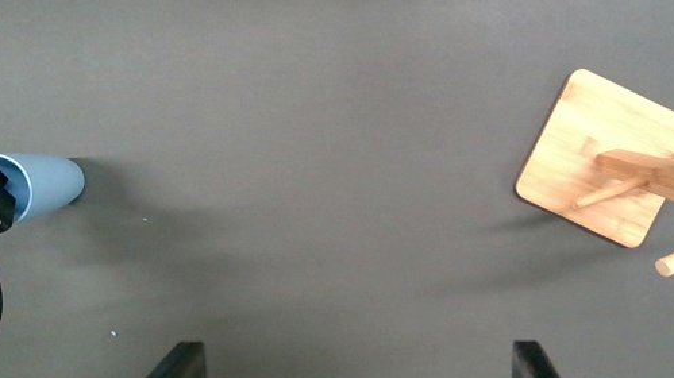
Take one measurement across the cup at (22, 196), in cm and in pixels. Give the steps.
Actual size: about 7.0 cm
Opposite edges: (22, 154), (22, 219)
Size in pixels = 219 - 154 = 65 px
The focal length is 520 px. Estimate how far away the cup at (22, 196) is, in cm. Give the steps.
Distance = focal length * actual size / size in pixels = 520 * 7.0 / 65 = 56.0 cm
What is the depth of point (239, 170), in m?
0.634
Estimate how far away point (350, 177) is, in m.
0.626
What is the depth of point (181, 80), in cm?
62.7
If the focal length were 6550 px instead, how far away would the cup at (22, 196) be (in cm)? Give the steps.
Distance = focal length * actual size / size in pixels = 6550 * 7.0 / 65 = 705.4 cm
